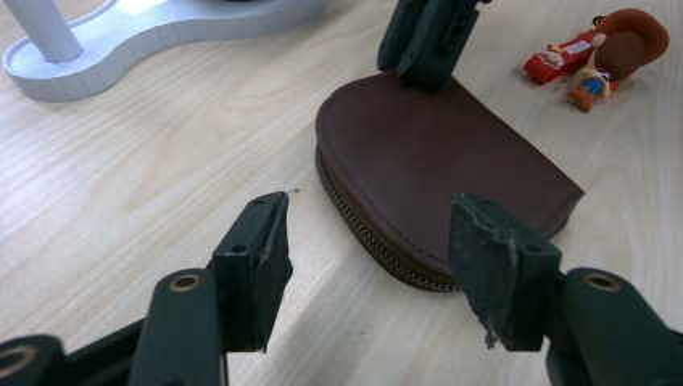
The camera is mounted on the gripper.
Checking the surface at (632, 214) against the surface at (160, 24), the farther from the camera turns out to be the surface at (160, 24).
In this image, the surface at (124, 238) is behind the surface at (556, 327) by roughly 8.1 cm.
The surface at (376, 105) has a depth from the camera of 16.7 cm.
